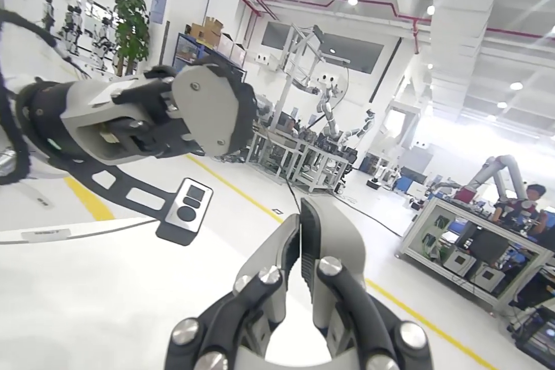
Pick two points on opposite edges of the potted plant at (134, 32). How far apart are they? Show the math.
Physical span ~ 49.6 cm
Endpoints: (116, 33), (148, 32)
Apparent span = sqrt((148 - 116)**2 + (33 - 32)**2) = 32 px
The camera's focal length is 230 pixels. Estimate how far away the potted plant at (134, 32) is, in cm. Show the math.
Depth = focal length * physical span / apparent span = 230 * 49.6 / 32 = 356.5 cm
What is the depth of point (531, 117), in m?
5.281
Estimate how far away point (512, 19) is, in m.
3.701
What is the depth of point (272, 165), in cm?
412.8
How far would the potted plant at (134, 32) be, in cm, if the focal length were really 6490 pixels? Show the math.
Depth = focal length * physical span / apparent span = 6490 * 49.6 / 32 = 10059.5 cm
